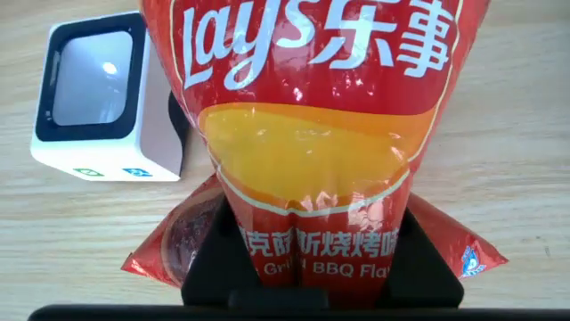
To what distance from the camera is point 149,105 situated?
18.6 cm

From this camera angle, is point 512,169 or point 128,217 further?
point 128,217

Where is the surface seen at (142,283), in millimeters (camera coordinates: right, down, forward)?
(-105, 92, 215)

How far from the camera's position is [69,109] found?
7.65 inches

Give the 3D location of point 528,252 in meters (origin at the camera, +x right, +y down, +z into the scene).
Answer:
(0.140, 0.052, 0.162)

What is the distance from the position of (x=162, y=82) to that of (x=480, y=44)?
223 millimetres

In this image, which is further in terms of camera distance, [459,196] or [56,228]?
[56,228]

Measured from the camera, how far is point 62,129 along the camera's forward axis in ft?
0.622

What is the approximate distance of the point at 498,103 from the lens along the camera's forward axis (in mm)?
186

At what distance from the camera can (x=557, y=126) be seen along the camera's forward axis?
0.176 metres

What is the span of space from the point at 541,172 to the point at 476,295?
0.083 meters

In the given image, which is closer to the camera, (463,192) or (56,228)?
(463,192)

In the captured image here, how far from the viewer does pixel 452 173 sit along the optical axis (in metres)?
0.181

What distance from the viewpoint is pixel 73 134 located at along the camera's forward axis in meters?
0.187

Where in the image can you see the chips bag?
(313,125)

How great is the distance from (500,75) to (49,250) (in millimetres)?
373

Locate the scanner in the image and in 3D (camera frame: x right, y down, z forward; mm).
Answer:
(102, 107), at (-118, -36, 189)

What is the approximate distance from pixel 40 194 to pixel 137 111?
166 millimetres

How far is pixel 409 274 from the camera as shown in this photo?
0.229ft
